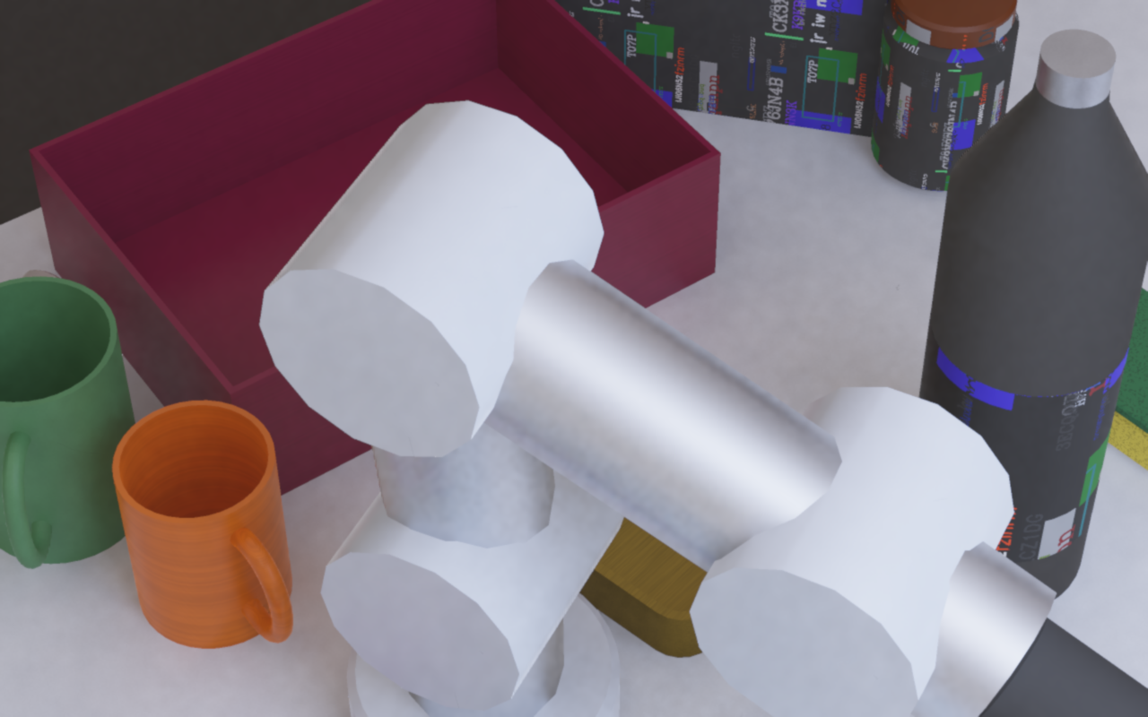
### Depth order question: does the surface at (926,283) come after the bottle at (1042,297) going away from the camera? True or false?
true

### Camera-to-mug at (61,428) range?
approximately 1193 mm

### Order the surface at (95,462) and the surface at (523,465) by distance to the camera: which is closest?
the surface at (523,465)

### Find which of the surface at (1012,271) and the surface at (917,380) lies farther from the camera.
the surface at (917,380)

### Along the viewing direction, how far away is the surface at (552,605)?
approximately 1080 mm

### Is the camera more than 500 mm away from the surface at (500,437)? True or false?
true

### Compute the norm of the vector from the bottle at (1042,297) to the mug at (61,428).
approximately 448 mm

